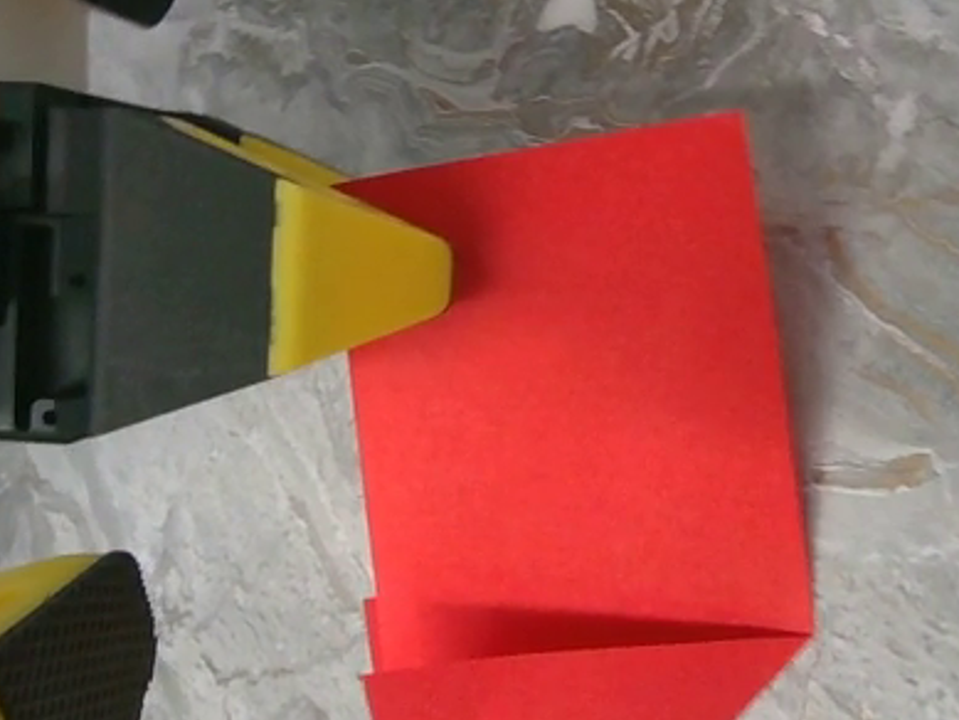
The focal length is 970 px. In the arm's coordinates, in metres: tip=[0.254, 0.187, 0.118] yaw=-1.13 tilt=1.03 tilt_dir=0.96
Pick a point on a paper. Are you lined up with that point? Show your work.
Paper: pixel (573, 376)
Where the gripper would land if lowered straight down: (943, 599)
Gap right in the image ≈ -0.054 m
Gap up in the image ≈ 0.043 m
Image right, in the arm's axes = (cos(yaw), sin(yaw)) = (cos(-1.13), sin(-1.13)) = (0.427, -0.904)
Image up, in the arm's axes = (-sin(yaw), cos(yaw)) = (0.904, 0.427)
Move = gap right * image right + gap up * image up = -0.054 * (0.427, -0.904) + 0.043 * (0.904, 0.427) = (0.016, 0.067) m
New position = tip + move = (0.254, 0.187) + (0.016, 0.067) = (0.270, 0.254) m
Length of the move = sqrt(0.016^2 + 0.067^2) = 0.069 m
Lined up (within 0.02 m)? 0.069 >= 0.02, so no
